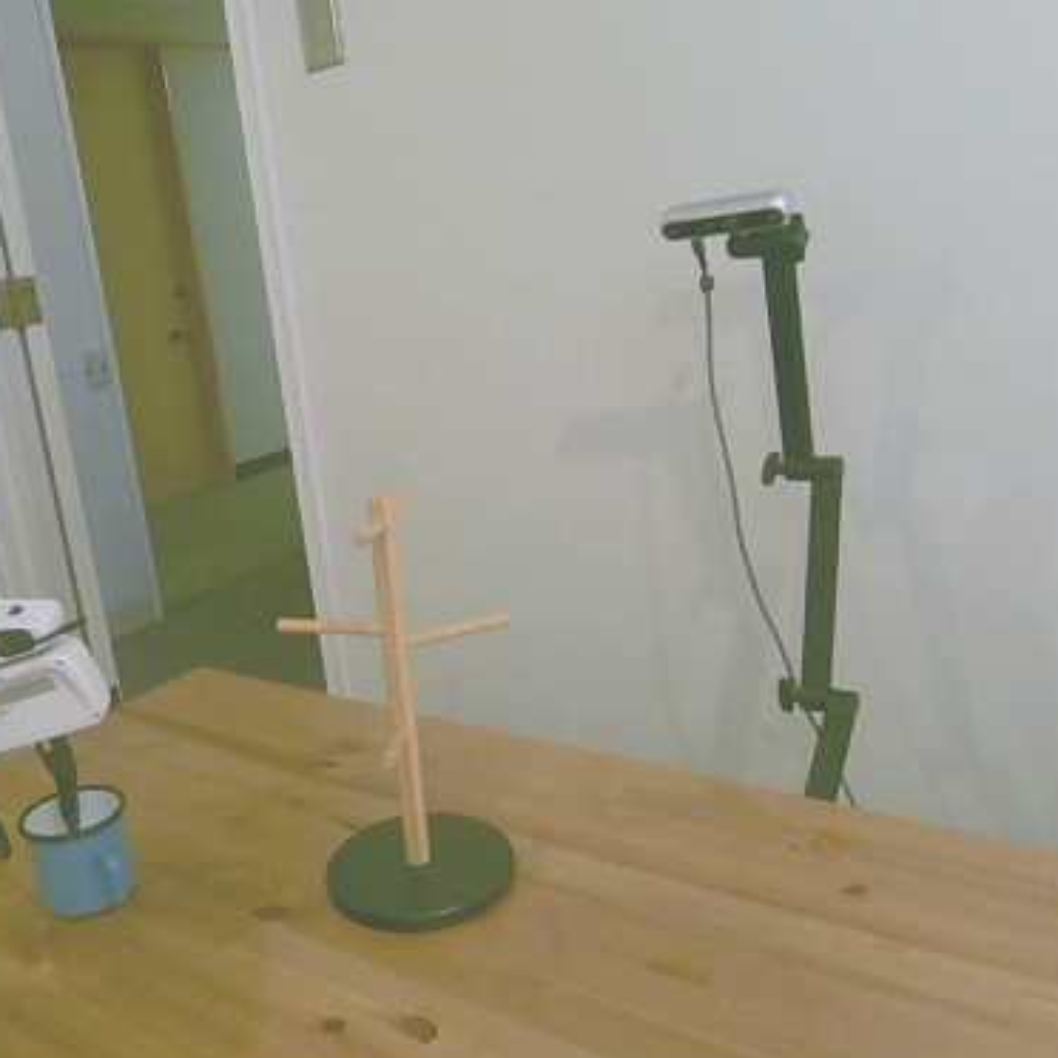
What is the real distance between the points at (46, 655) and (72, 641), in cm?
3.2
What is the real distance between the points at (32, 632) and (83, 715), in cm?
8.5
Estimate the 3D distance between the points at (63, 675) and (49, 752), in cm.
7.5
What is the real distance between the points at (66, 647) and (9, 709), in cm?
7.0
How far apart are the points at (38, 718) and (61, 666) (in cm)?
5.3
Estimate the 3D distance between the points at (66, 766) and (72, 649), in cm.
10.4
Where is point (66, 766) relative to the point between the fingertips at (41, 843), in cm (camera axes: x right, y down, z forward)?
3.0, -7.2, -3.1
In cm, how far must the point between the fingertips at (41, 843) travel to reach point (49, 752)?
9.3
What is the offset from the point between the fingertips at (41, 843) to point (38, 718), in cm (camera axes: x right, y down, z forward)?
1.3, -11.6, -5.2
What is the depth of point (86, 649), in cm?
92.5
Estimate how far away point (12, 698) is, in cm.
90.7
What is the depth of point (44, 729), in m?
0.913
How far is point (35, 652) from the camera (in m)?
0.879
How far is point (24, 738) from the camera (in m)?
0.914
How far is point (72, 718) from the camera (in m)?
0.911
